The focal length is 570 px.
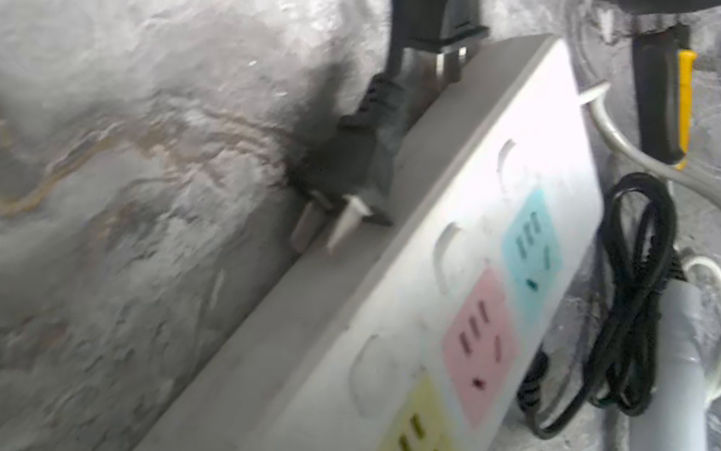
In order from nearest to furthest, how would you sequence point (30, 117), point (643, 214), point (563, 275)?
point (30, 117) < point (563, 275) < point (643, 214)

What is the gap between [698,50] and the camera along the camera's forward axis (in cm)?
50.6

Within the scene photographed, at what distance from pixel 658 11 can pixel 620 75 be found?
0.142 feet

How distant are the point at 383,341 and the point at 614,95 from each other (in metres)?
0.27

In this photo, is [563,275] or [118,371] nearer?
[118,371]

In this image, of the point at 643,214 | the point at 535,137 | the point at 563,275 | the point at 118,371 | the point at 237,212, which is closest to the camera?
the point at 118,371

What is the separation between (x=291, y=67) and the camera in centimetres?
15.8

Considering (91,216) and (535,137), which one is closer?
(91,216)

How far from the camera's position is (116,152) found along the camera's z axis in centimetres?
11.7

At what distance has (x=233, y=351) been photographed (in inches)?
5.33

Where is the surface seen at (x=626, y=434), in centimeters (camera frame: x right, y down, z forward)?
(14.7, 11.3, 39.5)

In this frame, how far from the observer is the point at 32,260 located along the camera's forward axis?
0.338 feet

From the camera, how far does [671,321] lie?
35.8cm

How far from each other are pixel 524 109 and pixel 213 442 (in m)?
0.14

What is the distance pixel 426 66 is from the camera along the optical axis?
0.21 meters

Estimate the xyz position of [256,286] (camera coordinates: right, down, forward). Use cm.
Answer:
(-2.9, 1.5, 15.3)

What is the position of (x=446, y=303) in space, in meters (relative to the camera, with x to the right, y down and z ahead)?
(0.021, 0.019, 0.166)

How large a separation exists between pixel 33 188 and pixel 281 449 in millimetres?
70

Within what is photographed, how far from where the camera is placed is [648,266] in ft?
1.15

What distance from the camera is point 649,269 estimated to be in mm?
345

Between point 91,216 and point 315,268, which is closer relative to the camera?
point 91,216

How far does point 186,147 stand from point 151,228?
0.066ft

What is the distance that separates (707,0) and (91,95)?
0.30 m
